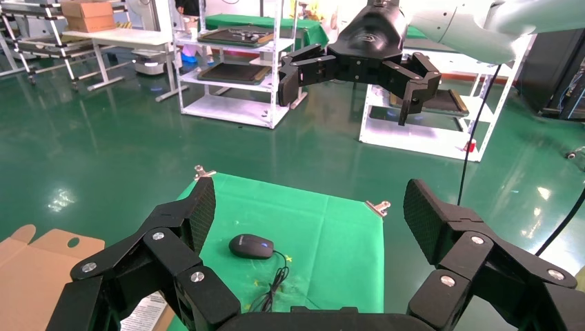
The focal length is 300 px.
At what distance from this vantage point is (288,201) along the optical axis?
80.4cm

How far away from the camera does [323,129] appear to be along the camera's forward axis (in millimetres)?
2499

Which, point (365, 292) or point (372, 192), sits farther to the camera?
point (372, 192)

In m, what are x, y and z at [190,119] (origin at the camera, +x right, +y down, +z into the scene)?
(-0.865, -0.419, 2.532)

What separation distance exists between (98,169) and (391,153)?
1.994 m

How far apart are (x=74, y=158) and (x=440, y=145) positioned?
2595 mm

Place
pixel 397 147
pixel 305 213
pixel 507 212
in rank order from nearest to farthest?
pixel 305 213 → pixel 507 212 → pixel 397 147

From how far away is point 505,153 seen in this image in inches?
87.75

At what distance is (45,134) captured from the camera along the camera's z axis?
7.214 ft

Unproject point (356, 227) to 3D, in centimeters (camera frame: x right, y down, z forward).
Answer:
(15.4, 14.2, 73.4)

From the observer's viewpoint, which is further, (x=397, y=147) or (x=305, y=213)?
(x=397, y=147)

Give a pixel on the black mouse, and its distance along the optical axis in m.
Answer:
(252,245), 0.631 m

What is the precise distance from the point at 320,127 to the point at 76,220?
5.839 ft

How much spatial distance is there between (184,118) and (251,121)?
56.4 cm

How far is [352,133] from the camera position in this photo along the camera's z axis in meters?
2.462

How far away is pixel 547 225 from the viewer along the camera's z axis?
1592 mm

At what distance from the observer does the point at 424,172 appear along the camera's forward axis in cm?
204.0

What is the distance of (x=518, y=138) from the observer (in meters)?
2.443
